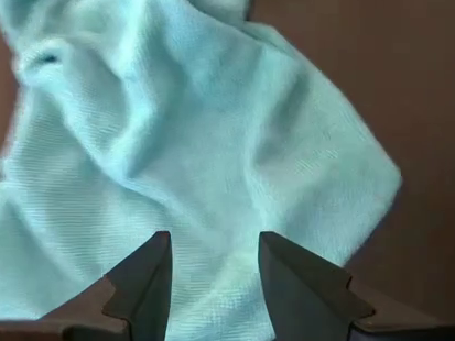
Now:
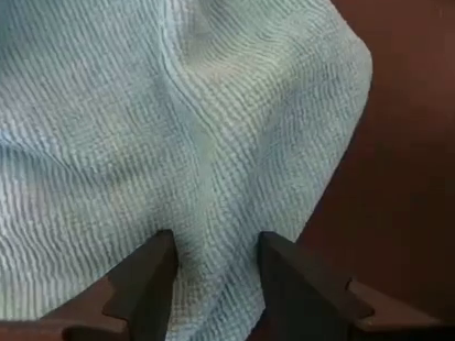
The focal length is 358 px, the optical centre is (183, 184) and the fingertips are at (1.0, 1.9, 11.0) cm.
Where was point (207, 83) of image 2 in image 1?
[268, 178]
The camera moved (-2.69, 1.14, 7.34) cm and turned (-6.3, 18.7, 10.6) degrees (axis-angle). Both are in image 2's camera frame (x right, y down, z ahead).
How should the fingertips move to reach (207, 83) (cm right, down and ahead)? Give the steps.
Same point in image 1: (268, 178)
Lens distortion: small
Without the rotation = (268, 178) rotated by (6.3, -18.7, -10.6) degrees = (144, 134)
Shift in x = 144 - 207 = -63 px
Pixels from centre = 144 - 183 = -39 px
Depth = (focal length · move right - pixels from centre · move ahead) / shift = (358 · (-2.69) - (-39) · 7.34) / (-63) = (-963.02 - (-286.26)) / (-63) = -676.76 / (-63) = 10.7 cm
Right of the camera = (x - centre x) · depth / focal length = (207 - 183) · 10.7 / 358 = 0.7 cm
Down from the camera = (y - centre y) · depth / focal length = (83 - 184) · 10.7 / 358 = -3.0 cm
From the fingertips = (right, down, depth) - fingertips = (0.7, -3.0, 10.7) - (1.0, 1.9, 11.0) = (-0.3, -4.9, -0.3) cm
Between the fingers? no
